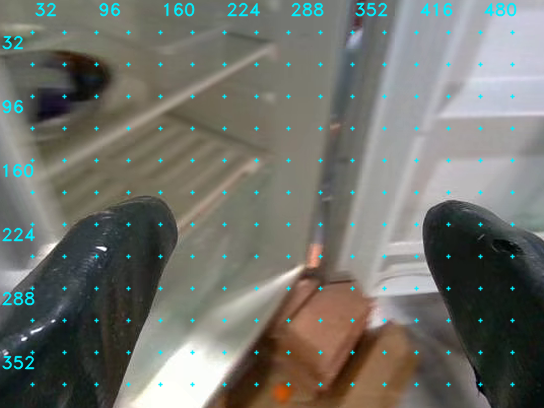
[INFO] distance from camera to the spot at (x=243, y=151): 641 millimeters
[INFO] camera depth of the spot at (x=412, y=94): 422 millimeters
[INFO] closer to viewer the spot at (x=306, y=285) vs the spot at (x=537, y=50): The spot at (x=537, y=50)
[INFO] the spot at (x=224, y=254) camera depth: 742 millimeters
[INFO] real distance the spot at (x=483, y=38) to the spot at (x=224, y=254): 514 millimeters
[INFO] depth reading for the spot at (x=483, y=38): 473 millimeters
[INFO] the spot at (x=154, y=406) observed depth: 579 millimeters
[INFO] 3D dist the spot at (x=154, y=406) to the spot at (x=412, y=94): 529 millimeters
